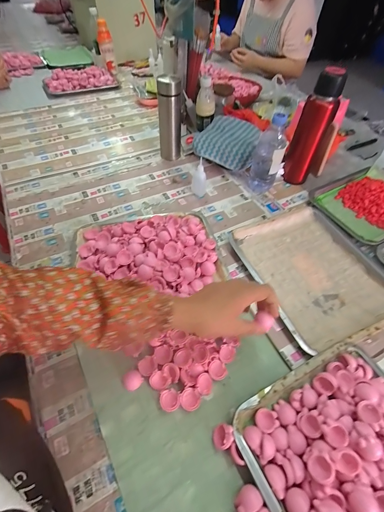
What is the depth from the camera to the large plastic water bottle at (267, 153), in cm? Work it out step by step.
Edges: (283, 113), (254, 193)
True span parallel to the image plane ≈ 22.2 cm
Apparent span = √((283 − 254)² + (193 − 113)²) = 85 px
Focal length ≈ 250 px
Depth = focal length × true span ÷ apparent span = 250 × 22.2 ÷ 85 = 65.3 cm
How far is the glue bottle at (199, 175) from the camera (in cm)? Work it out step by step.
Edges: (200, 157), (200, 197)
True span parallel to the image plane ≈ 10.8 cm
Apparent span = 197 − 157 = 40 px
Depth = focal length × true span ÷ apparent span = 250 × 10.8 ÷ 40 = 67.5 cm
